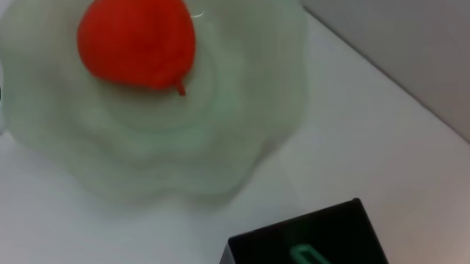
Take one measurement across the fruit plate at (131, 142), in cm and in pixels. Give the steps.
Physical size ≈ 20.5 cm
Edge pixels: (2, 65), (302, 52)
Apparent size = √((302 − 2)² + (65 − 52)²) = 300 px
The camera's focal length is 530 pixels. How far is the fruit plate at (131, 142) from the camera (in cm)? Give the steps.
Depth = focal length × physical size / apparent size = 530 × 20.5 / 300 = 36.2 cm
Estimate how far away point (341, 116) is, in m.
0.405
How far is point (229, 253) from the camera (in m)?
0.264
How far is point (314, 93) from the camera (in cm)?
41.3
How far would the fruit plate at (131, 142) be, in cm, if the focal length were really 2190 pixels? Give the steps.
Depth = focal length × physical size / apparent size = 2190 × 20.5 / 300 = 149.7 cm
